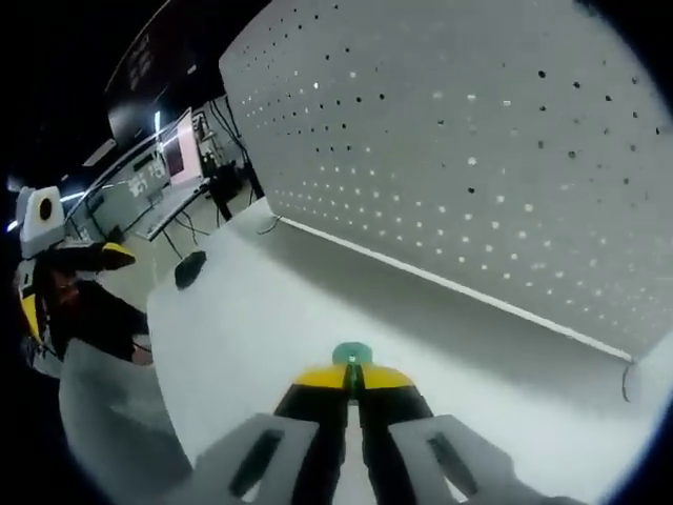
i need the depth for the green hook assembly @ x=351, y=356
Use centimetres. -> around 11.9 cm
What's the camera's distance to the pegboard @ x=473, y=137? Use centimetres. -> around 12.6 cm
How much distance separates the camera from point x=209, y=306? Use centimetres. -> around 31.1 cm
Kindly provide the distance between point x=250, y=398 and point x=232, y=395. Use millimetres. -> around 26 mm
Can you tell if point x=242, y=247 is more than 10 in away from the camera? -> yes
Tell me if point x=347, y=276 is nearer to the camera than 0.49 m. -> yes
